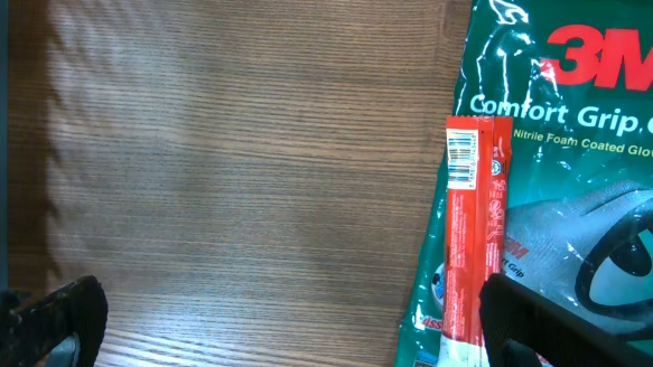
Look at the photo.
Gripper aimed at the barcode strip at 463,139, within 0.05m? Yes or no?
No.

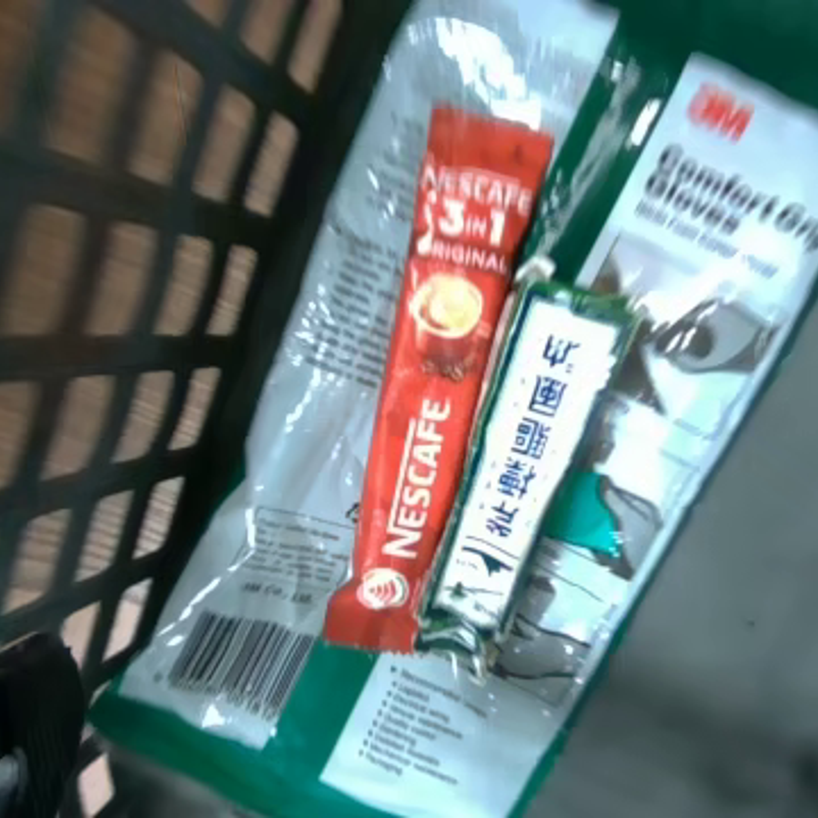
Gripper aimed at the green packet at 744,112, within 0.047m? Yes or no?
No.

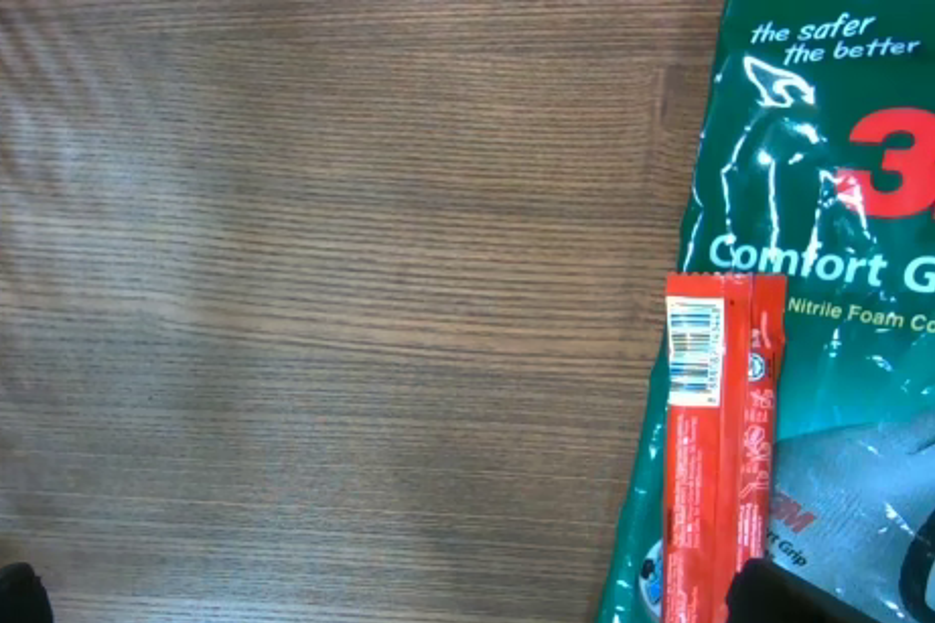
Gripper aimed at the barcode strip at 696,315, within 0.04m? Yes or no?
No.

